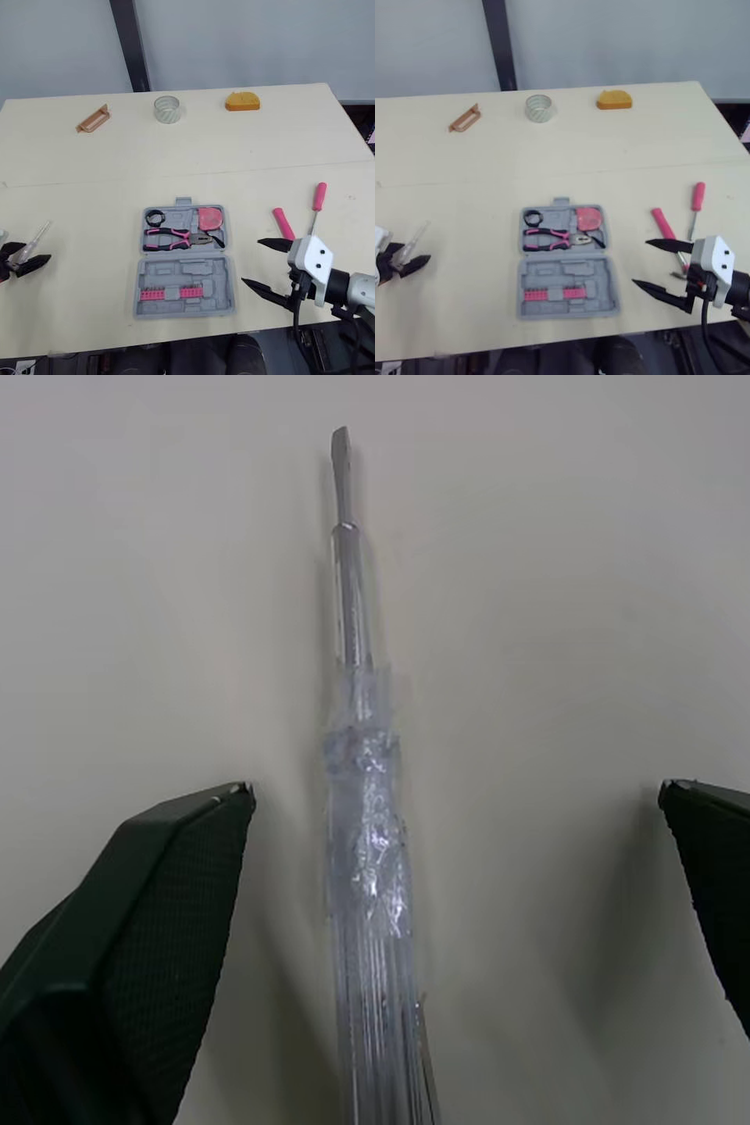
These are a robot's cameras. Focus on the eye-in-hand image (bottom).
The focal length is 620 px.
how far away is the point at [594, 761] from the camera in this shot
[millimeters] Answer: 107
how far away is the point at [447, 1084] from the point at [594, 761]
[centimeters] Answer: 5.8
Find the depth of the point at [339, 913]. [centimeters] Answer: 10.0
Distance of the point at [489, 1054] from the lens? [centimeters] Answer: 9.5
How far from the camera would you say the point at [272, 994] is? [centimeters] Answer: 10.1
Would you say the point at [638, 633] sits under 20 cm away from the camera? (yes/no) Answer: Yes
